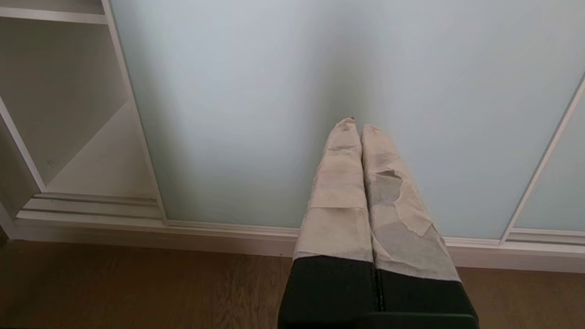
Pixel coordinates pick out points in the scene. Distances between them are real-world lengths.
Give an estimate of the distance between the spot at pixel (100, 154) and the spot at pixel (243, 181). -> Somewhere around 0.524 metres.
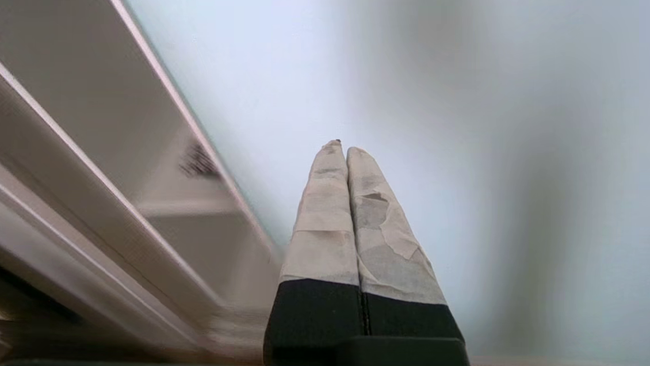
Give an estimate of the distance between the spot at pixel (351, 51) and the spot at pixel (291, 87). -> Somewhere around 0.073 metres.
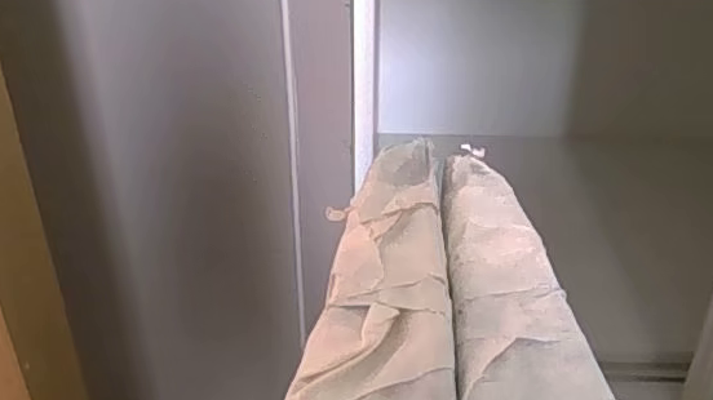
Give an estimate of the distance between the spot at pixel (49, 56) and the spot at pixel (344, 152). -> Somewhere around 0.234 metres.
